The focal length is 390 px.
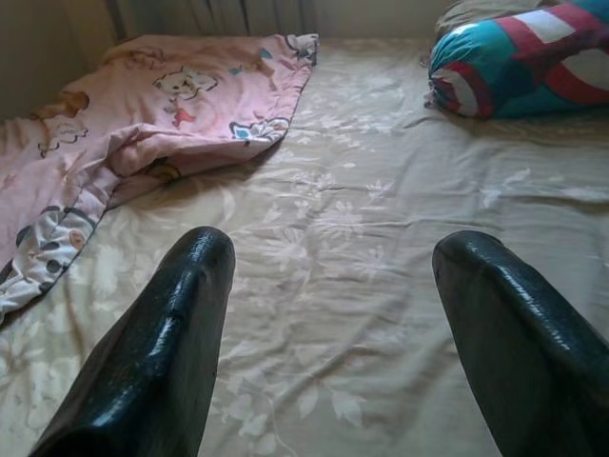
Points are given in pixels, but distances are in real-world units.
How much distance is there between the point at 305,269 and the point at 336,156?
12.18 inches

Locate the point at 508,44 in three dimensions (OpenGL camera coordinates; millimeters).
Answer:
(409, 367, -748)

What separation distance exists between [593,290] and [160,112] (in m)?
0.883

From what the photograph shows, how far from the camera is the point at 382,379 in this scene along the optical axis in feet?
1.366

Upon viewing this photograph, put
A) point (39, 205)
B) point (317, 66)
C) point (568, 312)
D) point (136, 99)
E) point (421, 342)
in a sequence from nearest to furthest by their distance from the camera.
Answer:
point (568, 312), point (421, 342), point (39, 205), point (136, 99), point (317, 66)

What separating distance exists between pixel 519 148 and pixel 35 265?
862 millimetres

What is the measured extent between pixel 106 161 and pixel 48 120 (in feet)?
1.209

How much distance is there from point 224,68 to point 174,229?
0.676m

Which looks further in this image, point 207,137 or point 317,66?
point 317,66

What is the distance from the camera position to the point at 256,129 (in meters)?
0.833

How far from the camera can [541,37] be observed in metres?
0.738

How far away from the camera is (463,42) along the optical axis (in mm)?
780

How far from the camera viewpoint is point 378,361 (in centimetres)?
43.3

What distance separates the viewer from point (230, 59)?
3.776 feet

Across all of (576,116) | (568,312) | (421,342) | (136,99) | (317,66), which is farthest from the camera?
(317,66)

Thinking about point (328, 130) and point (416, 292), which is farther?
point (328, 130)

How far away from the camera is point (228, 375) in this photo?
0.430 metres

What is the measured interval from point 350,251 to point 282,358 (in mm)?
196

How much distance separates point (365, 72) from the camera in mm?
1090

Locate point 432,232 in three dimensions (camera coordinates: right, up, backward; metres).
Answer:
(0.201, -0.006, -0.591)

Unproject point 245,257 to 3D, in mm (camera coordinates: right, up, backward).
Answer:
(-87, -43, -571)

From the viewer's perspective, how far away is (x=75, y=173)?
2.063ft
